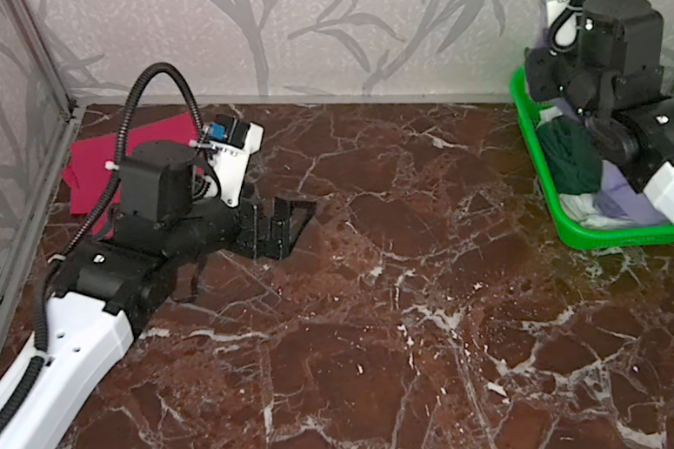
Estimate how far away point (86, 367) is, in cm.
49.2
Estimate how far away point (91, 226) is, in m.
0.584
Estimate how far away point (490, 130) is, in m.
1.200
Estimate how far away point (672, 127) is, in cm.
54.0
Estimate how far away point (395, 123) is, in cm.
121.7
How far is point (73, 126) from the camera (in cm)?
124.1
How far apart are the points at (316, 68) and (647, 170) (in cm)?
77.9
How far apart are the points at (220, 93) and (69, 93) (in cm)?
29.4
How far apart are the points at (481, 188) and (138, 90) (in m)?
0.701
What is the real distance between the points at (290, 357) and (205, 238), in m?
0.348
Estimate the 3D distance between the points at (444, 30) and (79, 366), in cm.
88.2
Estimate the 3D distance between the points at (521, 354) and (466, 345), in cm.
7.9
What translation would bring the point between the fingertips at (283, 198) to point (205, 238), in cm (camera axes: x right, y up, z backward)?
-6.7, -3.2, 12.7
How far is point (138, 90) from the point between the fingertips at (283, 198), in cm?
24.8
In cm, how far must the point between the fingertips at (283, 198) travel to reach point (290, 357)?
27.8
